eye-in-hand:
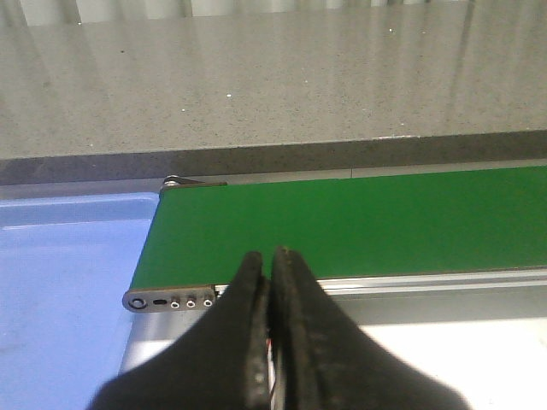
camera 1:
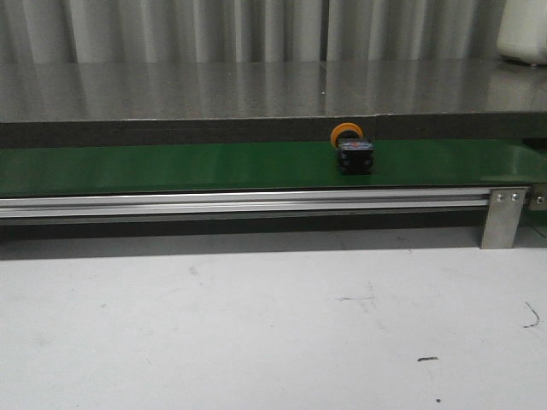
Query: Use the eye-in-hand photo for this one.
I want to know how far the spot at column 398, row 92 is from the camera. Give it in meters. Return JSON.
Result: {"answer_m": 0.62}
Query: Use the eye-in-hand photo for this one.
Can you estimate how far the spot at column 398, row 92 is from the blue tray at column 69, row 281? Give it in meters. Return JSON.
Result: {"answer_m": 0.50}
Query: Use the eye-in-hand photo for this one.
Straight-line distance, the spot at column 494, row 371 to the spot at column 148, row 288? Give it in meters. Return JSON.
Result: {"answer_m": 0.31}
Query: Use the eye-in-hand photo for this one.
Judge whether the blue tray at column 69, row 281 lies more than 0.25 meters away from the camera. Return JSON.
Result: {"answer": true}
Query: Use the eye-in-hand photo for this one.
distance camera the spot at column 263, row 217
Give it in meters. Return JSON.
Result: {"answer_m": 0.44}
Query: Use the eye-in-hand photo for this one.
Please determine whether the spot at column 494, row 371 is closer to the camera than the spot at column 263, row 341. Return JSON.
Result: {"answer": false}
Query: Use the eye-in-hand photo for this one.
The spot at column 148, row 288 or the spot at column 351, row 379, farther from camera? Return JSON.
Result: {"answer": "spot at column 148, row 288"}
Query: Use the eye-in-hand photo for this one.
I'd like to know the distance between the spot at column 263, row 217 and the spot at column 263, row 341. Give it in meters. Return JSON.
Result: {"answer_m": 0.35}
